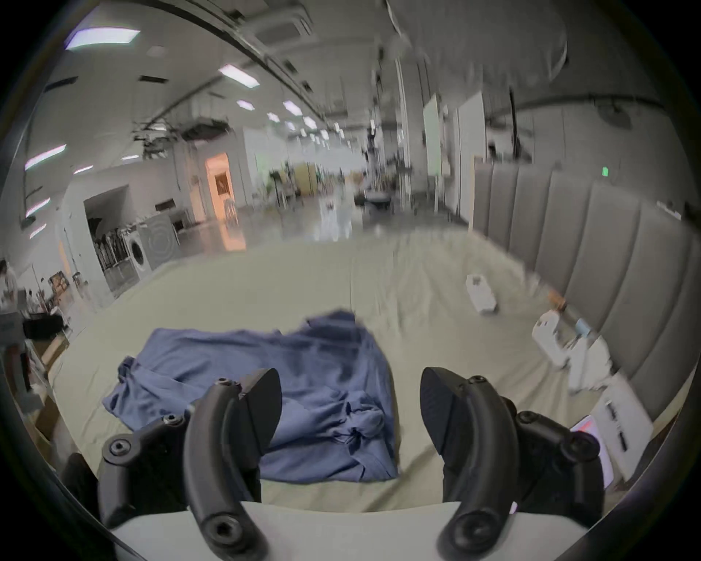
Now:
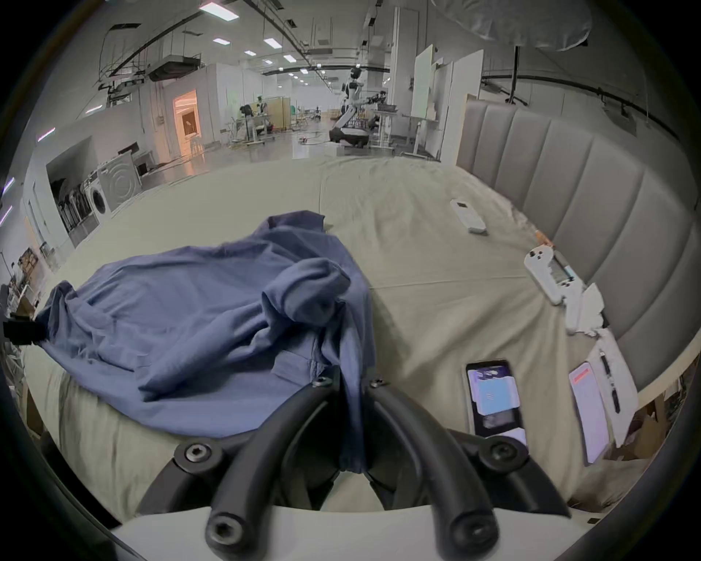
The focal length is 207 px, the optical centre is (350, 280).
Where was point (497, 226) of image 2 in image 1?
[509, 298]
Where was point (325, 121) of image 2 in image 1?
[349, 183]
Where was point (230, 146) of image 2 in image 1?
[262, 211]
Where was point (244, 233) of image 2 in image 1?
[290, 325]
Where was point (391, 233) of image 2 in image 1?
[412, 324]
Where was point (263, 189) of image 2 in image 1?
[300, 277]
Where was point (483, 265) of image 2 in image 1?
[492, 345]
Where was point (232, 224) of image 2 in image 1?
[276, 315]
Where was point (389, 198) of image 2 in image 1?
[410, 286]
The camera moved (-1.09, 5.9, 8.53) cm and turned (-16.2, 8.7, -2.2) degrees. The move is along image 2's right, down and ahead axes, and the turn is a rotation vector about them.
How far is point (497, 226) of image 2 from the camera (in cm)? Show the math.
Match in image 1: (509, 298)
Lens distortion: too large to triangulate
Depth by eye ≈ 41.4 cm
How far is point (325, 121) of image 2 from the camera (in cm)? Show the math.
Match in image 1: (349, 183)
Lens distortion: too large to triangulate
Depth by eye ≈ 530.4 cm
